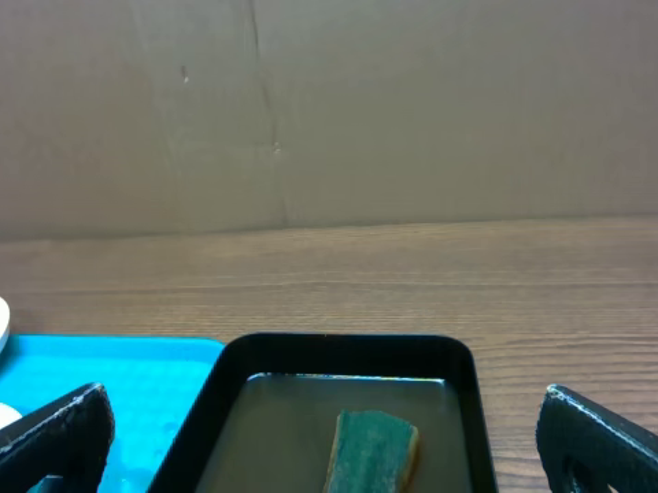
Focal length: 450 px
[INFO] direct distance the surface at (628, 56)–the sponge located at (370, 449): 0.517 m
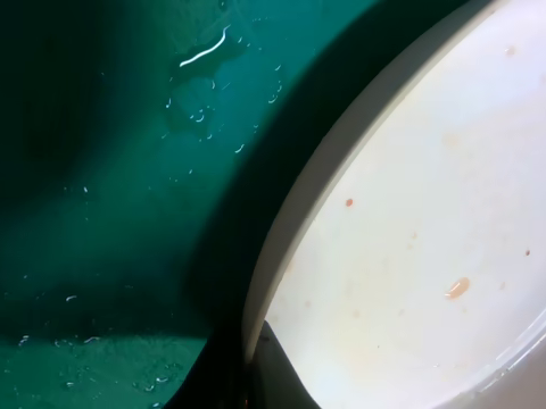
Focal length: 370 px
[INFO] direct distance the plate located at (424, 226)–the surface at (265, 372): 0.064 m
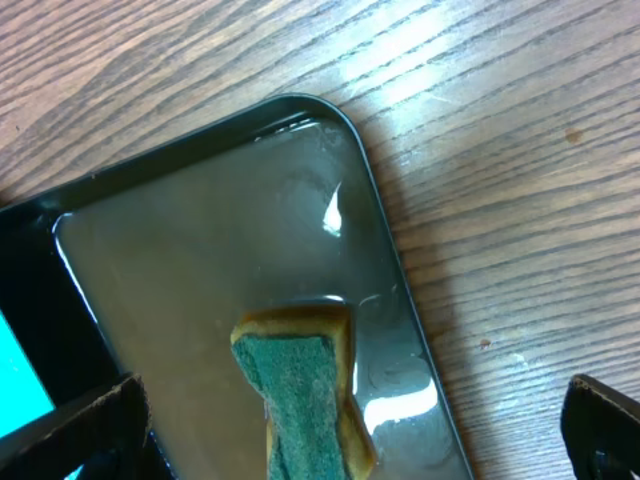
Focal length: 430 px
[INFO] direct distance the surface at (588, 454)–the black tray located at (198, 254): 0.186 m
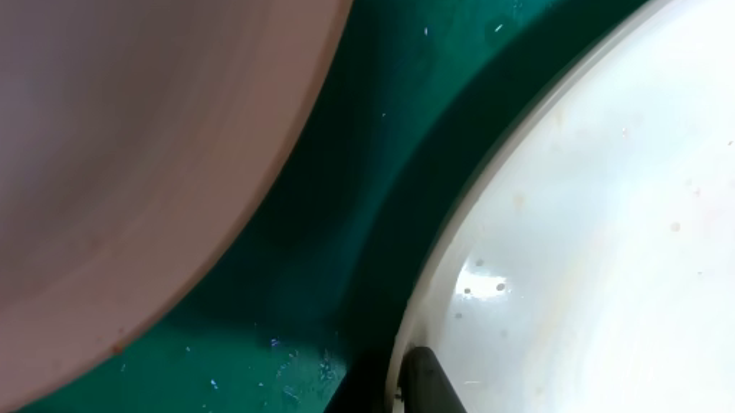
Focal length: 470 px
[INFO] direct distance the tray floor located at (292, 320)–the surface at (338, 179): 0.031 m
